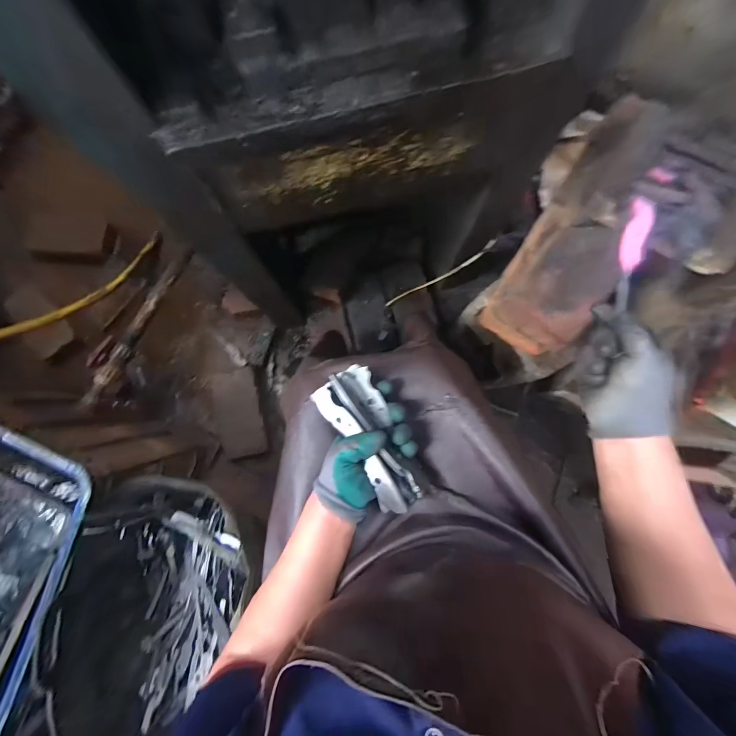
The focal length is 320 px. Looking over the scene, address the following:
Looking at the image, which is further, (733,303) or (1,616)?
(1,616)

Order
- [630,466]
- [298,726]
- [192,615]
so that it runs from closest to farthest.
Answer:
[298,726], [630,466], [192,615]

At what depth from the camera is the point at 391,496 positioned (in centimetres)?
37.4

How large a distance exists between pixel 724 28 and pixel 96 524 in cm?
174.8

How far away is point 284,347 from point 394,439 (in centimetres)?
65.0

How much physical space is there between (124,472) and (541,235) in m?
0.836

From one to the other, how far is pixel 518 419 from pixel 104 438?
3.276 feet

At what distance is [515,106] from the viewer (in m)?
0.684

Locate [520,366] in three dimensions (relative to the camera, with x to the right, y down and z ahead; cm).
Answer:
(27.9, -0.2, 58.3)

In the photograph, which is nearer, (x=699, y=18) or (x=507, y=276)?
(x=507, y=276)

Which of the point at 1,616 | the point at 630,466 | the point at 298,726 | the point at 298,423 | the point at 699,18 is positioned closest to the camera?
the point at 298,726

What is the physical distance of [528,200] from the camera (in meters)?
0.786

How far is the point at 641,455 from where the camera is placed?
30.3cm

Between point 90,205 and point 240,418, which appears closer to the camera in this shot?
point 240,418

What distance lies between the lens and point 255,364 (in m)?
0.894

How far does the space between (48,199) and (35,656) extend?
4.019 feet

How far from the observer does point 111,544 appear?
57.2 centimetres

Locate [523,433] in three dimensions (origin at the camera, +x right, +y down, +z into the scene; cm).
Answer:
(43.2, 18.3, 88.9)

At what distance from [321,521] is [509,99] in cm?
88.6

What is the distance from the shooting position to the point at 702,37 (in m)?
0.810

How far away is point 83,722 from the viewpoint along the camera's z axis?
535mm

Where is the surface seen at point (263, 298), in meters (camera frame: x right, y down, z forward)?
(-0.232, -0.154, 0.713)

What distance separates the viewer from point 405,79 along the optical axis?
0.318 meters
